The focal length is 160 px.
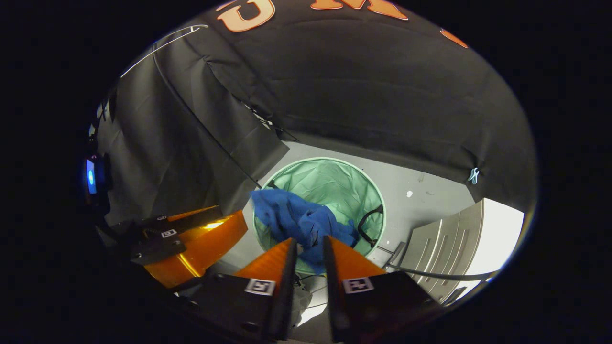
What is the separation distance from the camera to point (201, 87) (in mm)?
565

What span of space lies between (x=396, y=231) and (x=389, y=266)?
8.63 inches

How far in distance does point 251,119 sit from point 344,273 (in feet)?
3.085

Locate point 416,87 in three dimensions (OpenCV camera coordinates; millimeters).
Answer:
(468, -429, 426)

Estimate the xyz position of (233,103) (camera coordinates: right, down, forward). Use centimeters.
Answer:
(-43.8, -48.3, 73.7)

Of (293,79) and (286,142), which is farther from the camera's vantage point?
(286,142)

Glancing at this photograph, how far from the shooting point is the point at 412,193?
74.6cm

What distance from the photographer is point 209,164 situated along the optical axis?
76.5cm

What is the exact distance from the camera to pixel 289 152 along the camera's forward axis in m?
1.011

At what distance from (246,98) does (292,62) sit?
40.5 centimetres

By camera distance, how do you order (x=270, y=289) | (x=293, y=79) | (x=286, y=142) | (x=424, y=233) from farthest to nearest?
(x=286, y=142), (x=293, y=79), (x=424, y=233), (x=270, y=289)

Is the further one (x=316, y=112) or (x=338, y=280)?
(x=316, y=112)

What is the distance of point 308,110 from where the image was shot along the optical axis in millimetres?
785

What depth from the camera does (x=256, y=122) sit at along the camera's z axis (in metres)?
0.842

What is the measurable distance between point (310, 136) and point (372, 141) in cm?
39.9

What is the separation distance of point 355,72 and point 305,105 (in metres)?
0.349

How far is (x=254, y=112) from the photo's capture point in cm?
86.6

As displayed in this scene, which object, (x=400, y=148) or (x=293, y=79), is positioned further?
(x=400, y=148)

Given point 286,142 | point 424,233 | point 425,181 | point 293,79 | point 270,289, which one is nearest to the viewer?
point 270,289

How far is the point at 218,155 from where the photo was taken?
762 mm

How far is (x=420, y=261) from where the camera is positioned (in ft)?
1.313

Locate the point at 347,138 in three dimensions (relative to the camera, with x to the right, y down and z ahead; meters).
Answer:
(0.240, -0.254, 0.878)

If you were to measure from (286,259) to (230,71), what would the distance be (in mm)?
1005
